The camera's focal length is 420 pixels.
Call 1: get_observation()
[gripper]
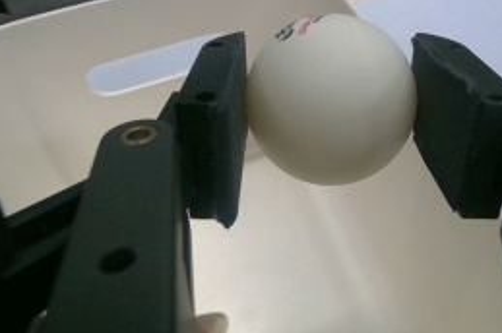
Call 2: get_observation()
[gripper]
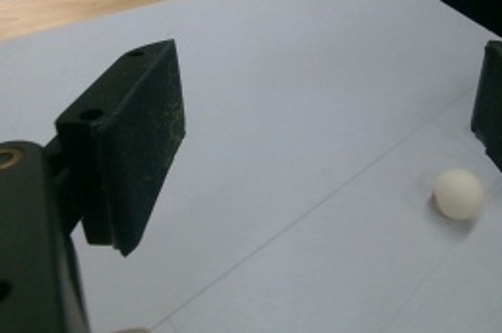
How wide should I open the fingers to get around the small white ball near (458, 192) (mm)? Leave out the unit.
40

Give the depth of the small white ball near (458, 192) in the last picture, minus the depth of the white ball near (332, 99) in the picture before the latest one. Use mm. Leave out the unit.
227

